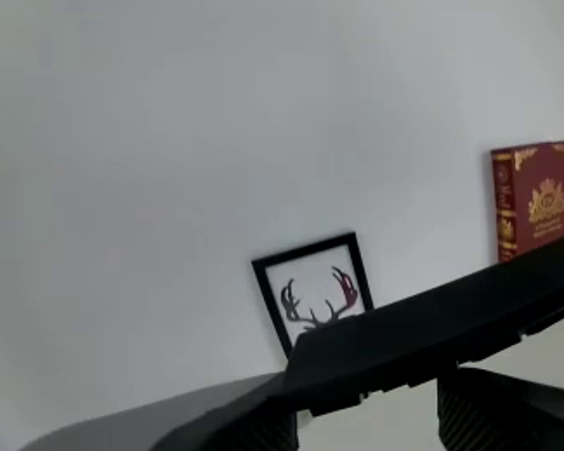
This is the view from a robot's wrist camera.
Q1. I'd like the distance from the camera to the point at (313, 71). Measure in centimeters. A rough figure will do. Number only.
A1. 33

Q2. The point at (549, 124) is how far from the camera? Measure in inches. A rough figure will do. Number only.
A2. 13

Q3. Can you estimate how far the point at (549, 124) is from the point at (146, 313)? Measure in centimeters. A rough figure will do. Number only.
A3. 80

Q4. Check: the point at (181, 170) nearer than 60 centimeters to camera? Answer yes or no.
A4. yes

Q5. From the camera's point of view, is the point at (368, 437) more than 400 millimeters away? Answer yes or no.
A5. no

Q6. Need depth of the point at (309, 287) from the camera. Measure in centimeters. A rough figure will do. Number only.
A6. 38

